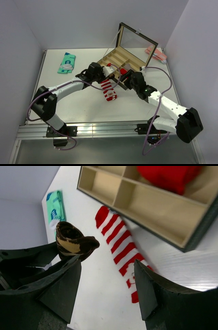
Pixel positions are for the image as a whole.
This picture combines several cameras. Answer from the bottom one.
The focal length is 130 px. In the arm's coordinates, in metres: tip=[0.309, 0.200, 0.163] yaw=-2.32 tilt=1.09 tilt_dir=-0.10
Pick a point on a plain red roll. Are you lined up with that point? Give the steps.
Plain red roll: at (166, 176)
Going straight down, the gripper lands at: (171, 252)
Error right in the image: about 0.014 m, after correcting for the viewing angle (in raw pixels, the point is left of the landing spot)
Error up in the image: about 0.117 m
Image right, in the arm's axes = (cos(yaw), sin(yaw)) = (cos(-2.32), sin(-2.32)) = (-0.681, -0.732)
Image up, in the arm's axes = (-sin(yaw), cos(yaw)) = (0.732, -0.681)
Move = error right * image right + error up * image up = 0.014 * (-0.681, -0.732) + 0.117 * (0.732, -0.681) = (0.076, -0.090) m
Target = tip + move = (0.309, 0.200) + (0.076, -0.090) = (0.385, 0.110) m
Distance to move = sqrt(0.076^2 + (-0.090)^2) = 0.118 m
Lined up (within 0.02 m)? 0.118 >= 0.02, so no
